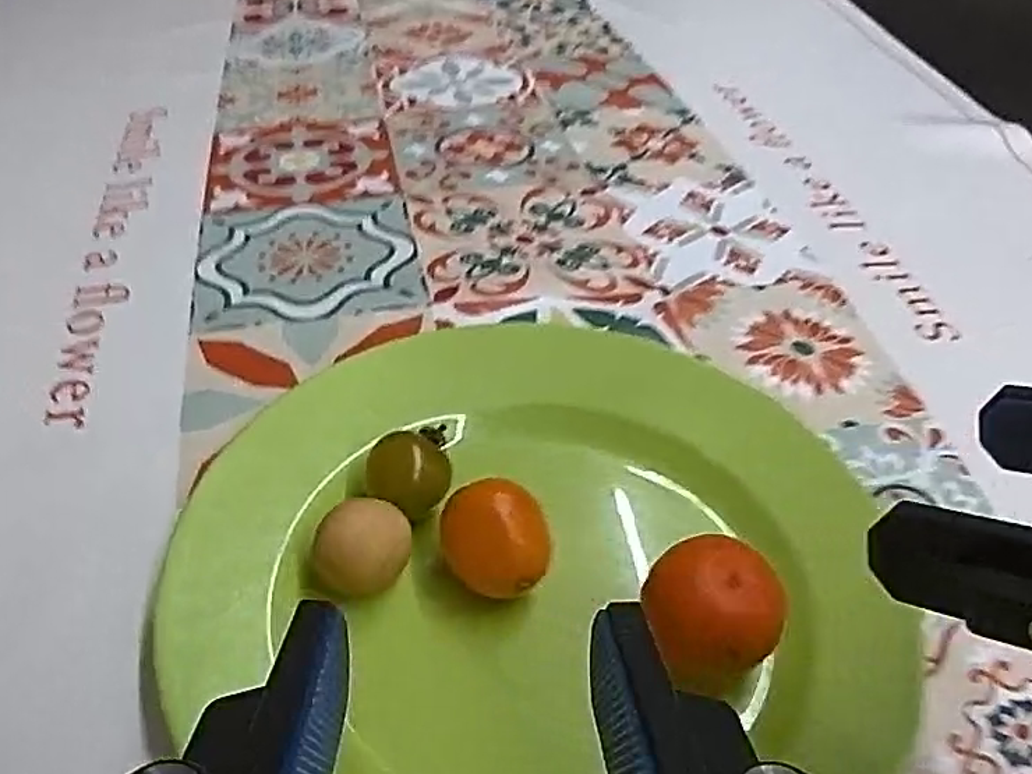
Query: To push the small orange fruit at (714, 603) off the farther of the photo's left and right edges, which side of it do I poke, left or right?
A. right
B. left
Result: A
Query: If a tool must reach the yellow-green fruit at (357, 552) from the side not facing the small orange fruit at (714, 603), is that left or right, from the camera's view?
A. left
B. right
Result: A
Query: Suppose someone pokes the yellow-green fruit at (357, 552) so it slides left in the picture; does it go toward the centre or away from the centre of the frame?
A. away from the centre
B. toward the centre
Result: A
